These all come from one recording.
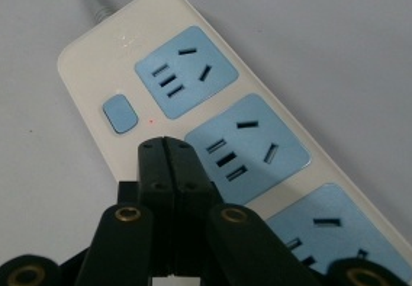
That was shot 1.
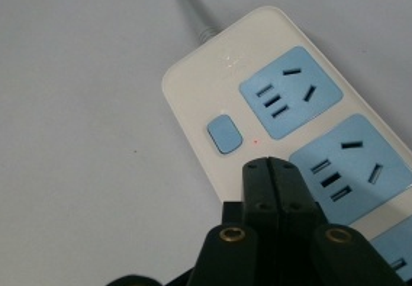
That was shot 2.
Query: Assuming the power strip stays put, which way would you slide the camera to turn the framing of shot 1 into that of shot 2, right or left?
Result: Left
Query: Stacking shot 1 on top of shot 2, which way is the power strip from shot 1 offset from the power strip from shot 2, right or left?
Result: Left
